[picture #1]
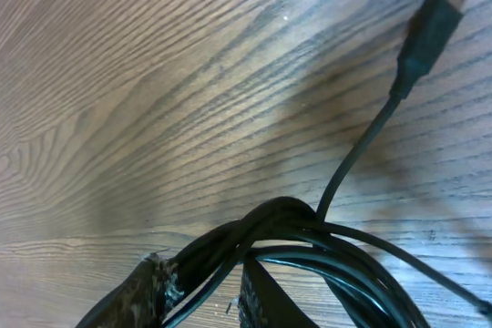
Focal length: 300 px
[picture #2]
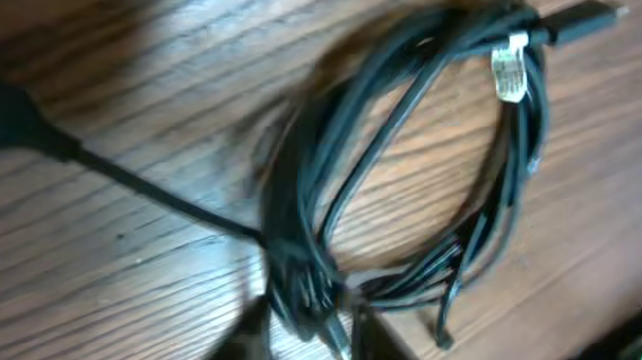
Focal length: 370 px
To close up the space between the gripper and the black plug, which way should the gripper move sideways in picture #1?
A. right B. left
A. right

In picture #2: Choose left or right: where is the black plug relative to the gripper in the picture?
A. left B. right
A. left

